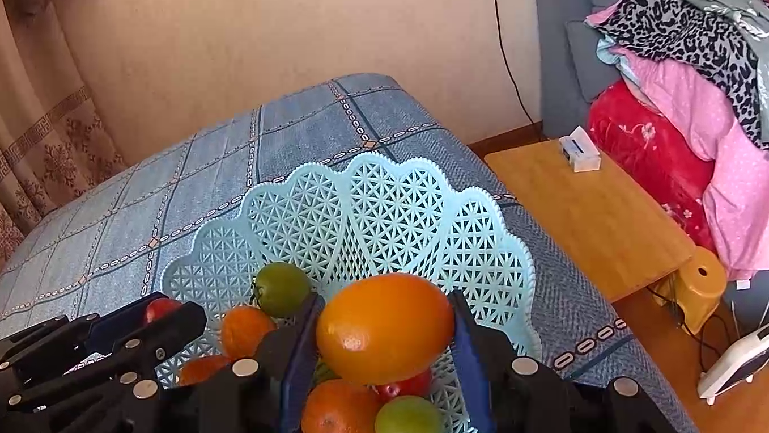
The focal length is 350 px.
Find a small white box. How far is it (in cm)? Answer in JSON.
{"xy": [581, 152], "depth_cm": 88.2}
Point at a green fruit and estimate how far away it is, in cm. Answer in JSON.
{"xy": [408, 424], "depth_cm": 11.0}
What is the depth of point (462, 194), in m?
0.169
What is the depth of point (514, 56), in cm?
125.6
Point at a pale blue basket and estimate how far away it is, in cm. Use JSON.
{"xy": [377, 217], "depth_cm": 21.4}
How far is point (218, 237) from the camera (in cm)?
21.3
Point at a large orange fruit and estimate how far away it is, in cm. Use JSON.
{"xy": [383, 329], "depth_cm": 9.3}
